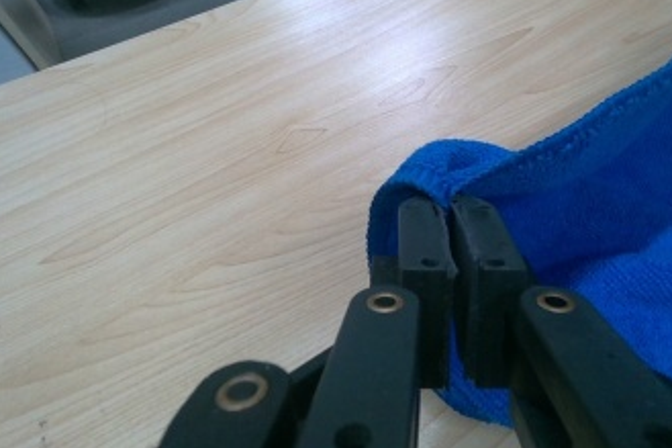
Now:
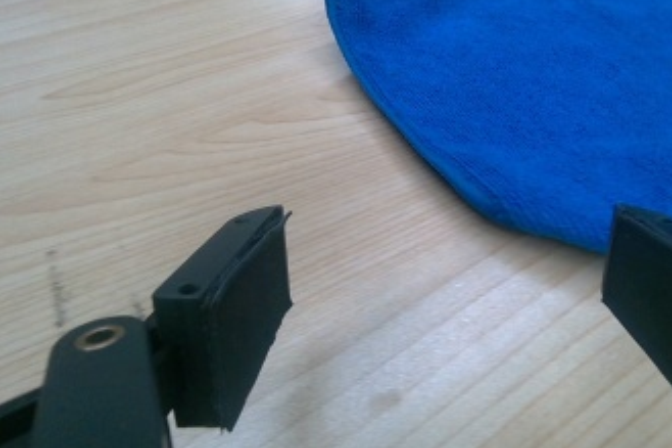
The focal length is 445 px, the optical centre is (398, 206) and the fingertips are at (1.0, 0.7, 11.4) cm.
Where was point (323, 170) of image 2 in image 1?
[277, 311]
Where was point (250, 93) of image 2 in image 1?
[216, 234]
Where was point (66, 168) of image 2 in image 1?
[57, 334]
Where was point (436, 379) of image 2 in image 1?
out of view
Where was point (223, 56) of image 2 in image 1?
[195, 197]
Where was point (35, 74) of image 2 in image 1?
[34, 239]
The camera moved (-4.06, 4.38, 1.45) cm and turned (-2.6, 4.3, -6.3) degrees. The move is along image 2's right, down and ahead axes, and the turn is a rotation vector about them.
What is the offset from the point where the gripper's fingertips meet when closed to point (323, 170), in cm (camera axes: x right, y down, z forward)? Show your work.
Same point in image 1: (277, 311)
Lens distortion: small
Corrected for the turn = (277, 311) rotated by (2.6, -4.3, 6.3) degrees = (232, 276)
Shift in y = 276 - 170 = 106 px
Pixels from centre = 276 - 206 = 70 px
Depth = (focal length * move down - pixels from centre * move ahead) / shift = (445 * 4.38 - 70 * 1.45) / 106 = (1949.1 - 101.5) / 106 = 1847.6 / 106 = 17.4 cm
Right of the camera = (x - centre x) * depth / focal length = (323 - 398) * 17.4 / 445 = -2.9 cm
Down from the camera = (y - centre y) * depth / focal length = (170 - 206) * 17.4 / 445 = -1.4 cm
Offset = (right, down, depth) - fingertips = (-2.9, -1.4, 17.4) - (1.0, 0.7, 11.4) = (-3.9, -2.1, 6.0) cm
If I closed now, would that point be between the fingertips? no
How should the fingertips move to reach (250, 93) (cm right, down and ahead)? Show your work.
Same point in image 1: (216, 234)
Lens distortion: small
Corrected for the turn = (216, 234) rotated by (2.6, -4.3, 6.3) degrees = (175, 192)
Shift in y = 192 - 93 = 99 px
Pixels from centre = 192 - 206 = -14 px
Depth = (focal length * move down - pixels from centre * move ahead) / shift = (445 * 4.38 - (-14) * 1.45) / 99 = (1949.1 - (-20.3)) / 99 = 1969.4 / 99 = 19.9 cm
Right of the camera = (x - centre x) * depth / focal length = (250 - 398) * 19.9 / 445 = -6.6 cm
Down from the camera = (y - centre y) * depth / focal length = (93 - 206) * 19.9 / 445 = -5.1 cm
Offset = (right, down, depth) - fingertips = (-6.6, -5.1, 19.9) - (1.0, 0.7, 11.4) = (-7.6, -5.8, 8.5) cm
If I closed now, would that point be between the fingertips? no
